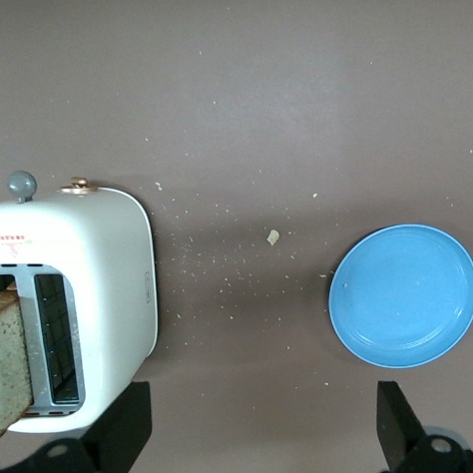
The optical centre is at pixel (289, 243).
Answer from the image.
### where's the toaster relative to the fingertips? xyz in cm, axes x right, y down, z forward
(-17.6, -5.9, 16.8)

